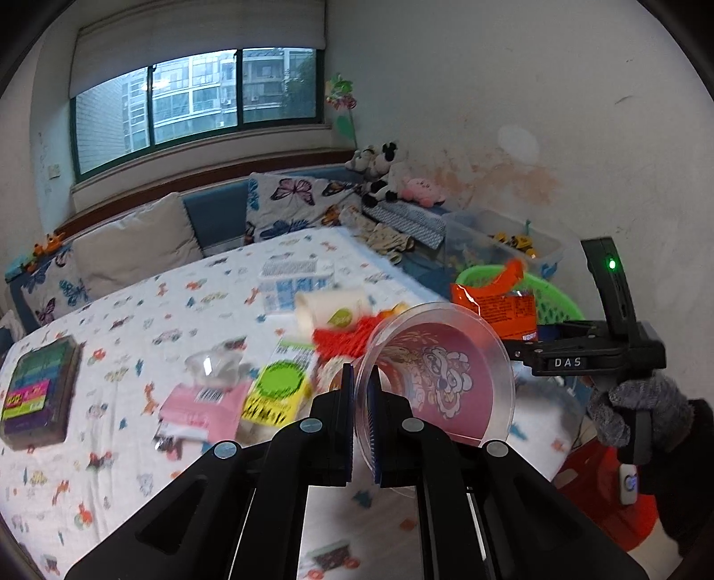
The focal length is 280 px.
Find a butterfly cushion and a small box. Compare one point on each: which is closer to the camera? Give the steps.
Butterfly cushion: at (284, 204), depth ≈ 118.5 cm
Small box: at (284, 279), depth ≈ 37.1 cm
Depths: 37.1 < 118.5
Answer: small box
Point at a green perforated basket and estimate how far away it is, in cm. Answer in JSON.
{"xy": [554, 307], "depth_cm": 46.4}
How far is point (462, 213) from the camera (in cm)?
104.5
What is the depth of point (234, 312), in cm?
40.3
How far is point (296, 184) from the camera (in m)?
1.21
